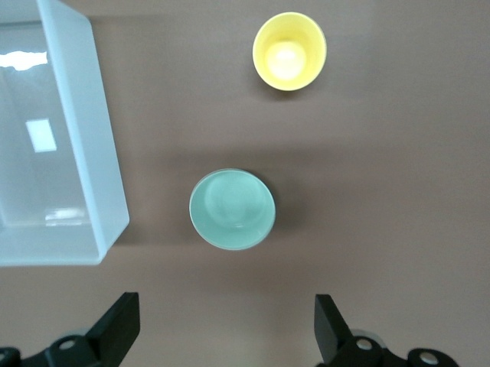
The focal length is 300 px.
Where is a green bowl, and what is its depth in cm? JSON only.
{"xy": [232, 208], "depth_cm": 46.1}
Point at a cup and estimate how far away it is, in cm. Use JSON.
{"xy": [289, 43], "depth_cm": 38.1}
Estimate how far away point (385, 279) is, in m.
0.484
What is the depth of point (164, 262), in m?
0.504
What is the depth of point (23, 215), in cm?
49.3
